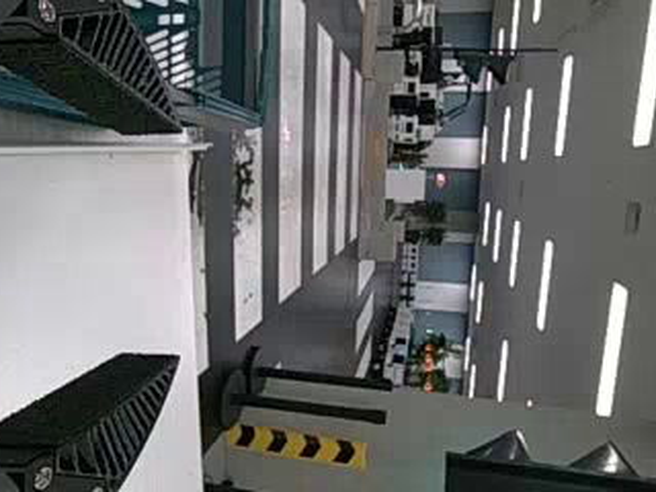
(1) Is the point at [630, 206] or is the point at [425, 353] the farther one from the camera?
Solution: The point at [425, 353]
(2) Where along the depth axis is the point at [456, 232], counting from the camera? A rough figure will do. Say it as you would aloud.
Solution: One thousand three hundred sixty-nine centimetres
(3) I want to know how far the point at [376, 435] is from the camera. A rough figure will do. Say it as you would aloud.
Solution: Two hundred fifty-one centimetres
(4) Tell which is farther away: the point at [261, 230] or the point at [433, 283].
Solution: The point at [433, 283]
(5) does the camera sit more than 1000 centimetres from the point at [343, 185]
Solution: No
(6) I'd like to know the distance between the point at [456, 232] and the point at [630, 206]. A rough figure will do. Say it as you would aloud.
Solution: One thousand twenty centimetres
